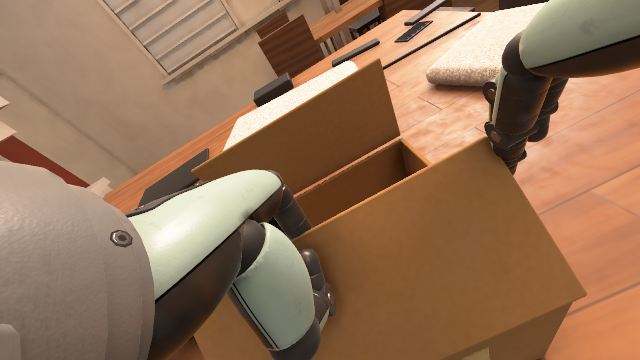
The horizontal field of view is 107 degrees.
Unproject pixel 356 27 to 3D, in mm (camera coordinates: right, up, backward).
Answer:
(370, 1546, -2446)

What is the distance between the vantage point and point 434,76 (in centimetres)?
59.4

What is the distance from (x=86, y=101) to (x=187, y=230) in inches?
160.58

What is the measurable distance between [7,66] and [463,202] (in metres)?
4.355

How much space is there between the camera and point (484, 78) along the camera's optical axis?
0.505 meters

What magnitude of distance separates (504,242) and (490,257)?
11mm

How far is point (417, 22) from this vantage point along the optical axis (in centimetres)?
98.0

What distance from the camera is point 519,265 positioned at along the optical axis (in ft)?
0.435

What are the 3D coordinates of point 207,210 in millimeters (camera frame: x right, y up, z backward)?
(-35, -9, -75)

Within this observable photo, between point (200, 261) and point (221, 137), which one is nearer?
point (200, 261)

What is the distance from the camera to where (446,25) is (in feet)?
2.752

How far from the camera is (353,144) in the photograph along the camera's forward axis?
28.2 cm

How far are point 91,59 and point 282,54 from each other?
251.5 centimetres

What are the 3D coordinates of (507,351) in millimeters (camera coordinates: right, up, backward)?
(140, -128, -180)

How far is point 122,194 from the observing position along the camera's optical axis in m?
1.234

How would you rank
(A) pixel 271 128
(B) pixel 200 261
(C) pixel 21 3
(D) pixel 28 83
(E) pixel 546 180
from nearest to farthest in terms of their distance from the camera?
(B) pixel 200 261 → (A) pixel 271 128 → (E) pixel 546 180 → (C) pixel 21 3 → (D) pixel 28 83

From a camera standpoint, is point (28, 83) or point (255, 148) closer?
point (255, 148)

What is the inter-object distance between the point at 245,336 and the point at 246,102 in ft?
11.513

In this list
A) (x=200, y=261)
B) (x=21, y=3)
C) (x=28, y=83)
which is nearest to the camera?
(x=200, y=261)

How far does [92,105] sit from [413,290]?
4.092 meters

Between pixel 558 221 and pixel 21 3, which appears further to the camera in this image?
pixel 21 3

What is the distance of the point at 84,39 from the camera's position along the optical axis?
2580 mm

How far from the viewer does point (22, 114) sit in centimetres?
256.8
